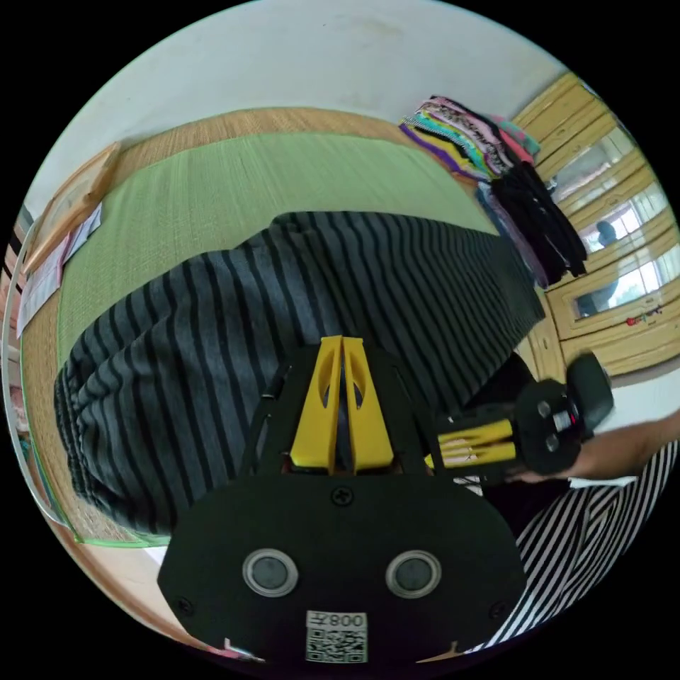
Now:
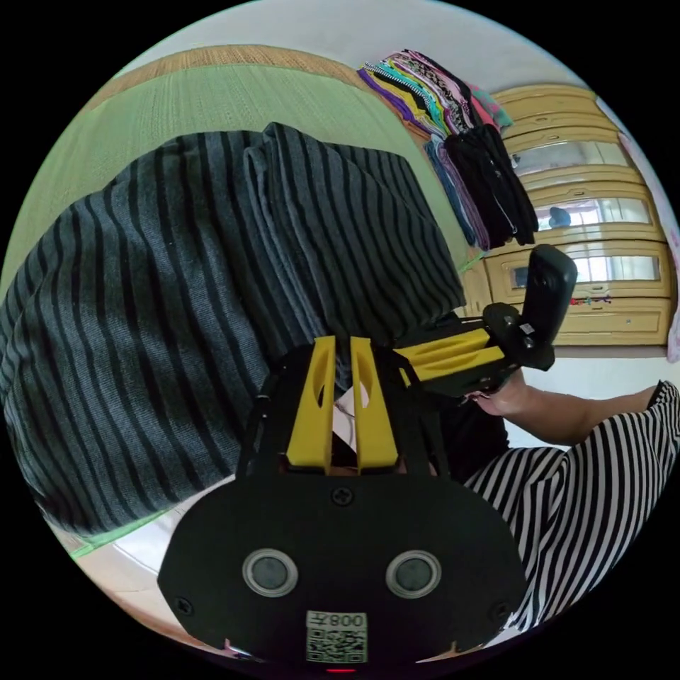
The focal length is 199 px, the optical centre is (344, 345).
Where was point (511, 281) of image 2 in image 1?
[573, 312]
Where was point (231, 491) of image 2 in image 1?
on the gripper
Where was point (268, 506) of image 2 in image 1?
on the gripper
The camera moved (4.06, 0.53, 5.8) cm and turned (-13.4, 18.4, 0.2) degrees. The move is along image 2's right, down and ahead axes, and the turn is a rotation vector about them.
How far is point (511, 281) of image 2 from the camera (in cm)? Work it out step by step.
In image 1: (573, 312)
Lens distortion: too large to triangulate
Depth: about 105.4 cm
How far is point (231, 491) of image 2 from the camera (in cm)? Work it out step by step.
In image 1: it moves with the camera, so can't triangulate
Depth: about 4.4 cm
